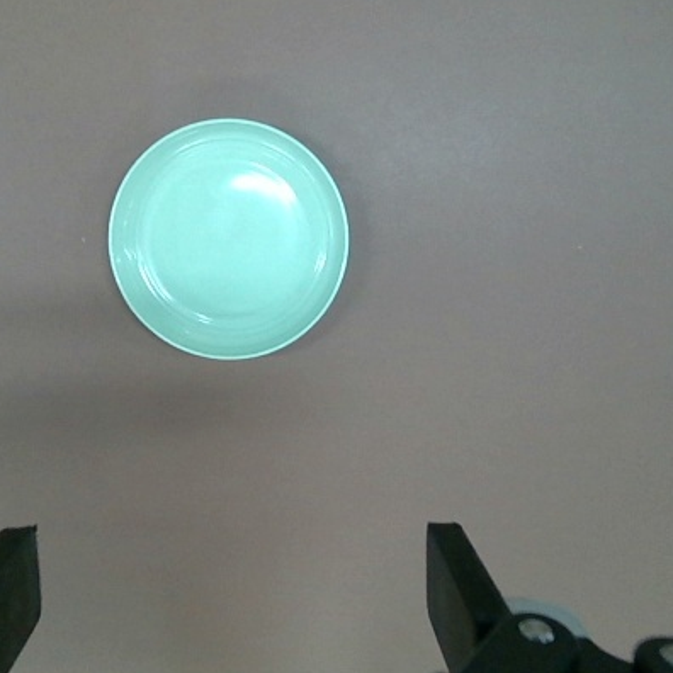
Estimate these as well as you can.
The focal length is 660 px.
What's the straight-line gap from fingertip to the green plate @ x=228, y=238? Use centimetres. The Euclidean distance from the gripper fingertips to the green plate @ x=228, y=238 is 41.4 cm.
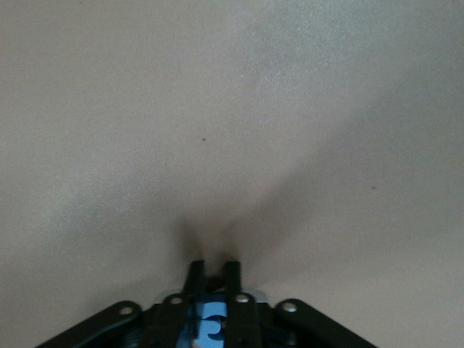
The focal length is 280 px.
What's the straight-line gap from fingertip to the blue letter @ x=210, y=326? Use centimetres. The Euclidean distance from the gripper fingertips to the blue letter @ x=210, y=326 is 2.7 cm.
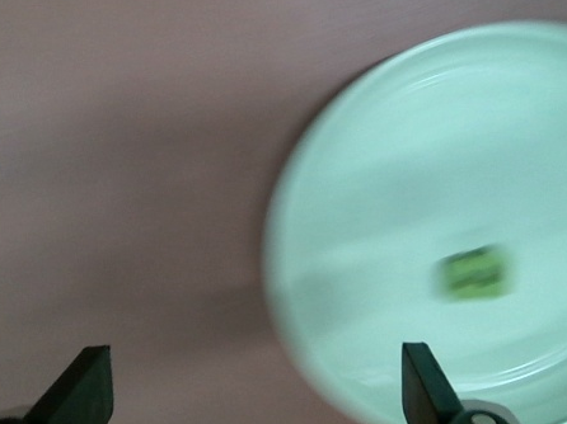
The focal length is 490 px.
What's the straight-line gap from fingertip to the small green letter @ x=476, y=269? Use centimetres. The Euclidean distance from the gripper fingertips to the small green letter @ x=476, y=269 is 12.7 cm.
